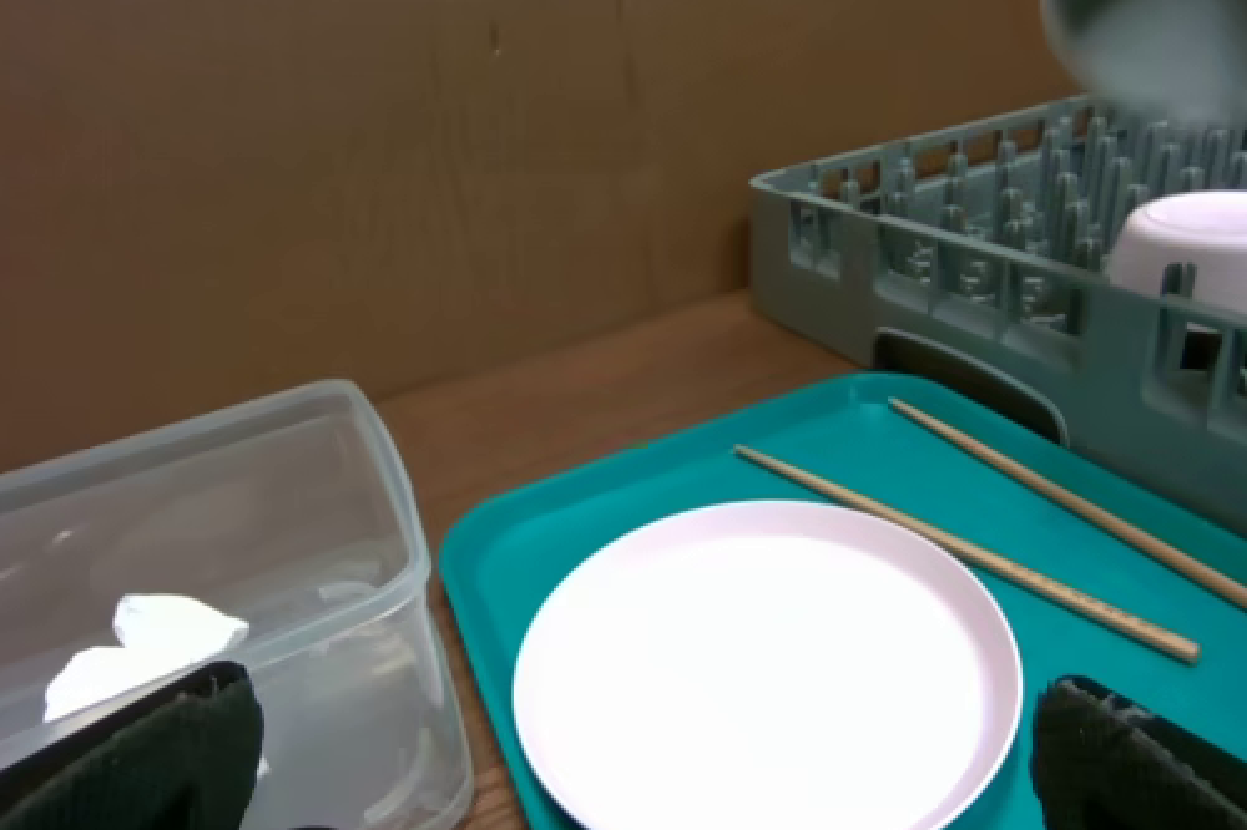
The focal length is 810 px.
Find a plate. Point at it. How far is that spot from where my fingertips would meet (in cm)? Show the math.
Where the fingertips would meet: at (642, 708), depth ~ 9.5 cm
Plate: at (766, 664), depth ~ 32.2 cm
Forward = object depth - fingertip depth = 32.2 - 9.5 = 22.7 cm
Right of the fingertips ~ 4.7 cm
Down from the fingertips ~ 6.3 cm
Total distance = sqrt(forward**2 + right**2 + down**2) = sqrt(22.7**2 + 4.7**2 + 6.3**2) = 24.0 cm
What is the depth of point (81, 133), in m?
0.469
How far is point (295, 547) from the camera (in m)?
0.395
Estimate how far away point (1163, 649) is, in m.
0.304
